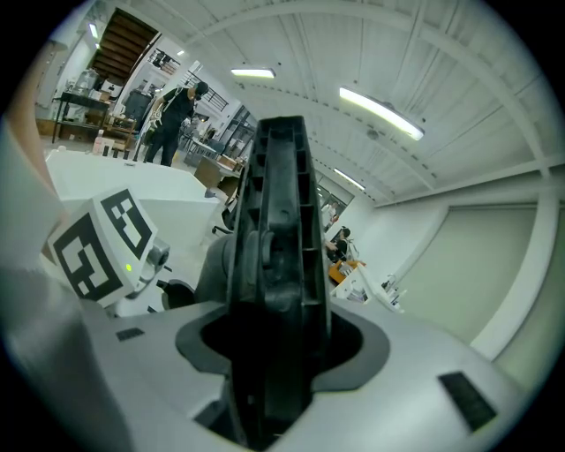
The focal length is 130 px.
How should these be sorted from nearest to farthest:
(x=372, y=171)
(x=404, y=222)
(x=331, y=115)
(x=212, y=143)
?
(x=331, y=115)
(x=404, y=222)
(x=372, y=171)
(x=212, y=143)

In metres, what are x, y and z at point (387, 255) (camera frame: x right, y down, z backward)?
(2.091, 0.567, -2.271)

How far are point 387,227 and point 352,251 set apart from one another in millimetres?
1305

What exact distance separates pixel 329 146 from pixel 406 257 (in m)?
3.612

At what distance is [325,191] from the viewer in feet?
16.050

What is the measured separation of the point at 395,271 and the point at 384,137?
231.0cm

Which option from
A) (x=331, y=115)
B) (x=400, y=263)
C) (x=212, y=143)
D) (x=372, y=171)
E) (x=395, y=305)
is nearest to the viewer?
(x=395, y=305)

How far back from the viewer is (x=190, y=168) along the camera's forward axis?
3288 millimetres

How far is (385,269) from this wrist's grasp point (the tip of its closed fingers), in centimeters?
277.8

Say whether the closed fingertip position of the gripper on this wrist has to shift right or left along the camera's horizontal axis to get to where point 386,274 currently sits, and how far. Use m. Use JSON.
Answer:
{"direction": "right", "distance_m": 1.803}

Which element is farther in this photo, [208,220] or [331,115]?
[331,115]

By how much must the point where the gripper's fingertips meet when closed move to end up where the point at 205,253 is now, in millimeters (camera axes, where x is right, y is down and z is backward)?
(-836, 231, -1201)

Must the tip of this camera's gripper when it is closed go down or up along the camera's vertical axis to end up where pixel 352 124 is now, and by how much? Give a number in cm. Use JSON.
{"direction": "up", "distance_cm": 193.7}

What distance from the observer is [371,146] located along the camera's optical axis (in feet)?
7.589

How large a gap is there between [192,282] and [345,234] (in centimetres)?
300.4

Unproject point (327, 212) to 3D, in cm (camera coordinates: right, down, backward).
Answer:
(139.6, -47.6, -405.4)

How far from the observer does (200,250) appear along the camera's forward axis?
4.317 ft

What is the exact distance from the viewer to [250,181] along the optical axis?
101mm

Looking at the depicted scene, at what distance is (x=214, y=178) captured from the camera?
1954 millimetres

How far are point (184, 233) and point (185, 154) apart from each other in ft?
12.653

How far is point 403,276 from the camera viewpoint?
5.345 ft

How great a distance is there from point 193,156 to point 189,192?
340.4cm

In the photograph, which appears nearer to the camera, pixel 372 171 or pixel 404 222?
pixel 404 222

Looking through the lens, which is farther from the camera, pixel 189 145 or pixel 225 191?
pixel 189 145

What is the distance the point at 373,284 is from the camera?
1.460 meters

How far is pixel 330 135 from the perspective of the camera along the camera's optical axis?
3014 mm

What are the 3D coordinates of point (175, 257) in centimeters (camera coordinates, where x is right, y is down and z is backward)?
(-100.6, 27.8, -102.8)
